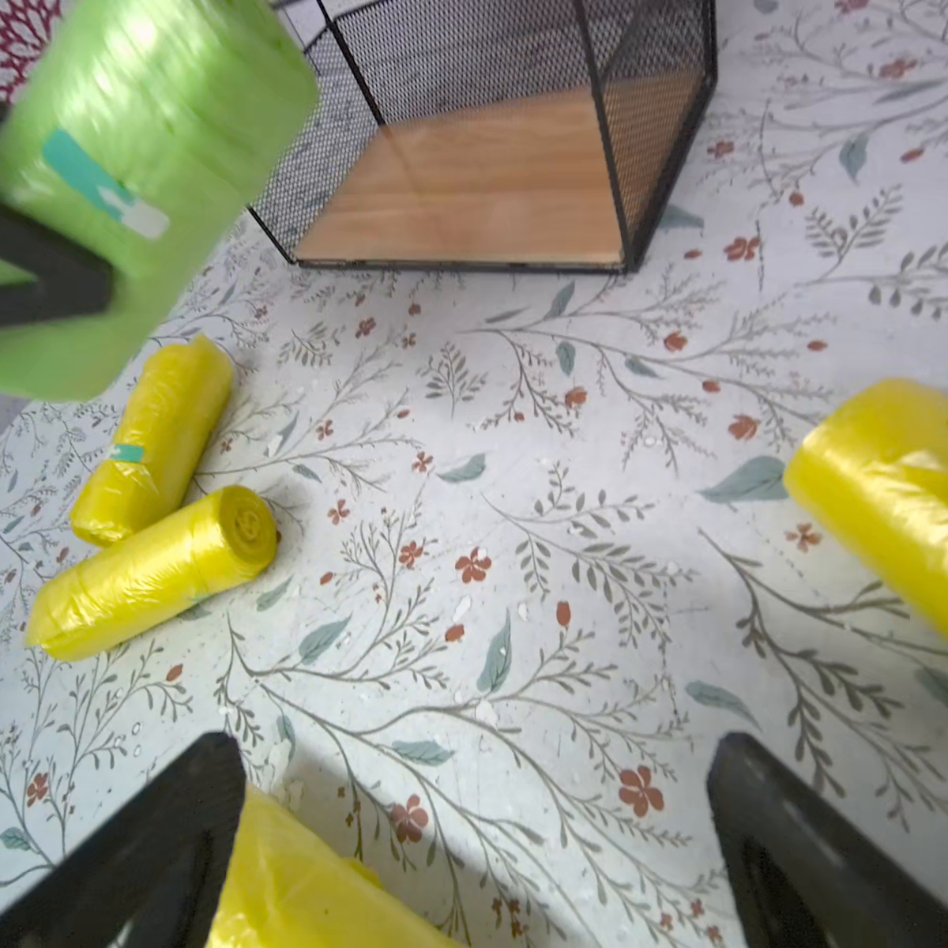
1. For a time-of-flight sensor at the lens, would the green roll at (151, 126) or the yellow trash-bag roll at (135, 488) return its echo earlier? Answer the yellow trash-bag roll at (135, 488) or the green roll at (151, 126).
the green roll
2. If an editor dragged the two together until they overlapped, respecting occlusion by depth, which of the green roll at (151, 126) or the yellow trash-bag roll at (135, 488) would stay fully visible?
the green roll
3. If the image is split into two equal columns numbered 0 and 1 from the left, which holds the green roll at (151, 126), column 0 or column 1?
column 0
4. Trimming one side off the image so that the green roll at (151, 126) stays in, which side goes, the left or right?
right
